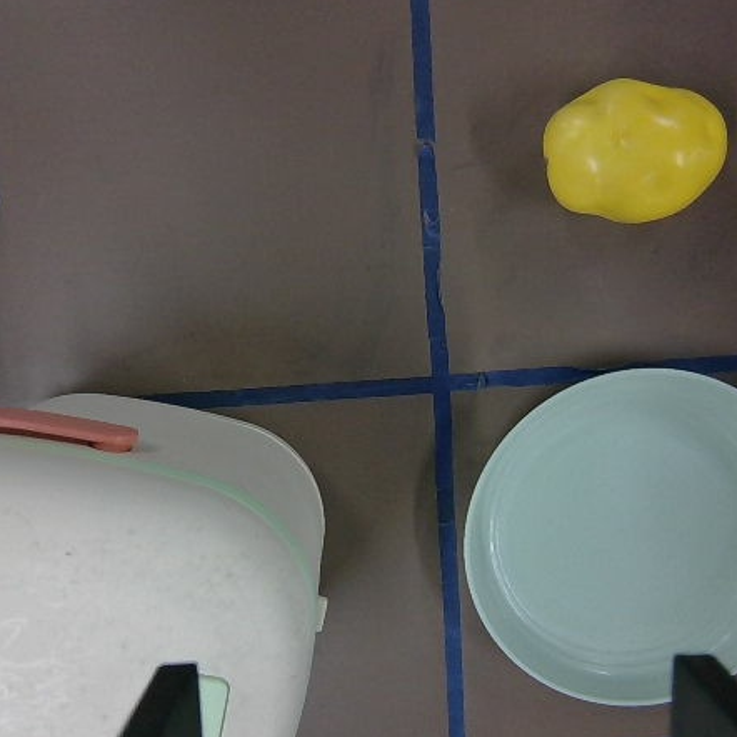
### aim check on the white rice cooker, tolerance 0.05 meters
No

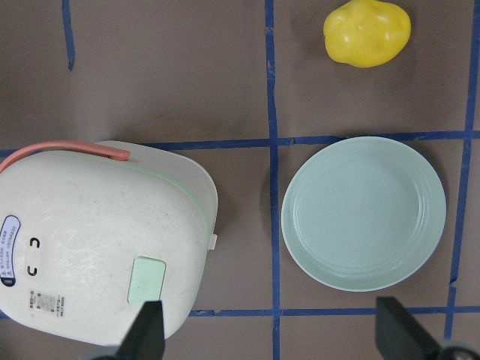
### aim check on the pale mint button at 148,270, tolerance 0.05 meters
No

